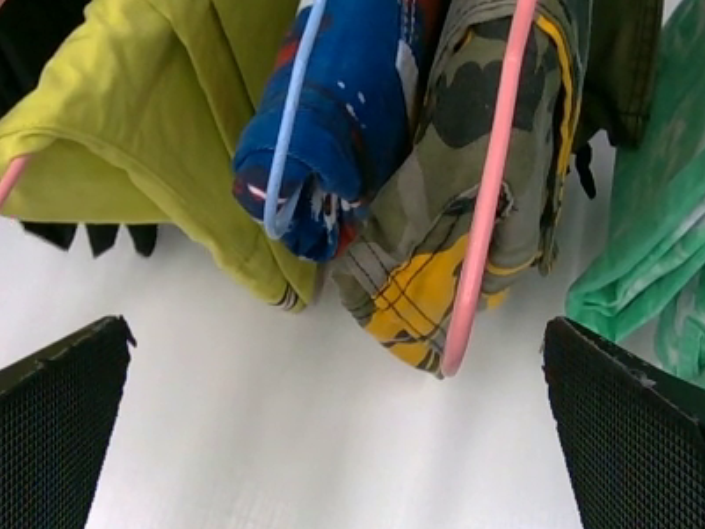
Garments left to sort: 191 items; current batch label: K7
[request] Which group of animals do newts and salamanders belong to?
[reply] Amphibians
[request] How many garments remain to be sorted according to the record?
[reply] 191 items
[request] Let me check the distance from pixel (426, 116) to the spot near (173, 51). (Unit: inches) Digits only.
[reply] 4.0
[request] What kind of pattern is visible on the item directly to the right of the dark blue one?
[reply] It has a camouflage-style pattern with patches of grey, dark green and yellow.
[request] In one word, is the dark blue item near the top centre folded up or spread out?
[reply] Folded
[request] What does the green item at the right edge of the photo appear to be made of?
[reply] Soft fabric
